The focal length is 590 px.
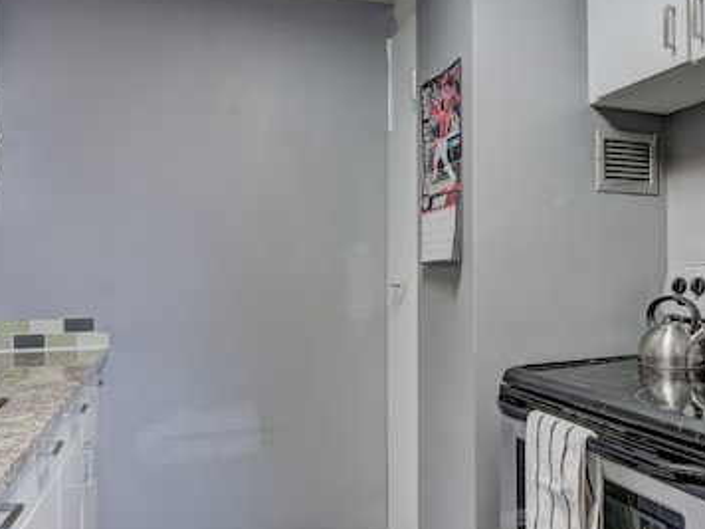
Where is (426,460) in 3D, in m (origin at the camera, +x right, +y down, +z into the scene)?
(0.28, 0.72, 2.14)

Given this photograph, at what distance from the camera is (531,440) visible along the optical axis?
4.72 ft

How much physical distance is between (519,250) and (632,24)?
0.73 metres

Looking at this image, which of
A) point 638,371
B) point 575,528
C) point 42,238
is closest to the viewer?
point 575,528

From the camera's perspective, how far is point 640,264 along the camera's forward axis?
75.9 inches

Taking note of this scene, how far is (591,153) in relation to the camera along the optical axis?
6.17ft

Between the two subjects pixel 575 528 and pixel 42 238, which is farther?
pixel 42 238

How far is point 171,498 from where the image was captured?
7.68 ft

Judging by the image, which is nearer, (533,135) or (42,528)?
(42,528)

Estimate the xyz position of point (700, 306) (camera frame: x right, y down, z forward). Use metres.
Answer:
(1.09, 0.13, 1.74)

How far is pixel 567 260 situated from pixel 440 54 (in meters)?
0.83

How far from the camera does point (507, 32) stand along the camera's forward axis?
1.80 meters

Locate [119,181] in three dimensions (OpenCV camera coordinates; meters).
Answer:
(-0.88, -0.32, 2.32)

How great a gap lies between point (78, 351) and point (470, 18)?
1782 millimetres

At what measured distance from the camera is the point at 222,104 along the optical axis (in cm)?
242

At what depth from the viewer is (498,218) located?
1.78 metres

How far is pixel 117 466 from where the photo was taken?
2306mm

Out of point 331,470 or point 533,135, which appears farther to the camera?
point 331,470

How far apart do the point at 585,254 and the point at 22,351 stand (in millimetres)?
2018

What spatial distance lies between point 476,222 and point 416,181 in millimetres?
554

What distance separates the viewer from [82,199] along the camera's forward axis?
2296 millimetres

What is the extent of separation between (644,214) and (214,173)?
1634mm

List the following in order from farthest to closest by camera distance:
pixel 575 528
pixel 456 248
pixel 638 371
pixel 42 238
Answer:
pixel 42 238, pixel 456 248, pixel 638 371, pixel 575 528
